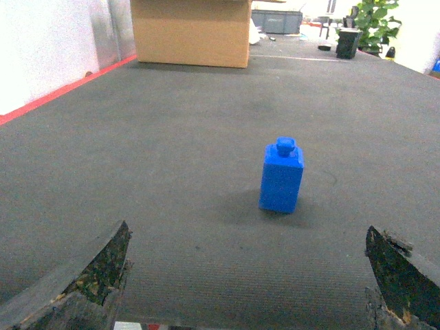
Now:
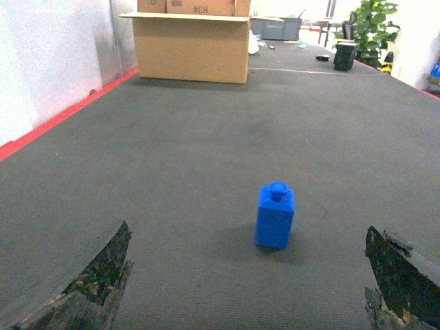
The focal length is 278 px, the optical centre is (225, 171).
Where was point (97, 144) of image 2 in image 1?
[91, 118]
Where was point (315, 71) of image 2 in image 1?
[317, 58]
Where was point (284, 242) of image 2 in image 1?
[291, 206]
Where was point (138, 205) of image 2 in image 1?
[133, 171]
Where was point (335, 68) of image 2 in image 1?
[337, 56]
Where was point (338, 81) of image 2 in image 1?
[341, 67]
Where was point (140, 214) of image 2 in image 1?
[134, 180]
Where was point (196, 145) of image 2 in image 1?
[196, 119]
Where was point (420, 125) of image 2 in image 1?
[429, 104]
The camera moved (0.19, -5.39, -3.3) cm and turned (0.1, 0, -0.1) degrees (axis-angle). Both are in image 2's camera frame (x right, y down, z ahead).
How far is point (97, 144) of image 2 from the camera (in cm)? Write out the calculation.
Match in image 1: (91, 118)
Lens distortion: small
Without the rotation = (91, 118) rotated by (-0.1, 0, 0.1) degrees = (91, 118)
Parallax in y = 118 - 144 = -26 px
Pixels from centre = 118 - 171 = -53 px
Depth = (focal length * move down - pixels from centre * move ahead) / parallax = (278 * (-5.39) - (-53) * (-3.3)) / (-26) = (-1498.42 - 174.9) / (-26) = -1673.32 / (-26) = 64.4 cm
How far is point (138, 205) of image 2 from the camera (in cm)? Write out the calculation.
Match in image 1: (133, 171)
Lens distortion: small
Without the rotation = (133, 171) rotated by (-0.1, 0, 0.1) degrees = (133, 171)
Parallax in y = 171 - 205 = -34 px
Pixels from centre = 171 - 171 = 0 px
Depth = (focal length * move down - pixels from centre * move ahead) / parallax = (278 * (-5.39) - 0 * (-3.3)) / (-34) = (-1498.42 - 0) / (-34) = -1498.42 / (-34) = 44.1 cm
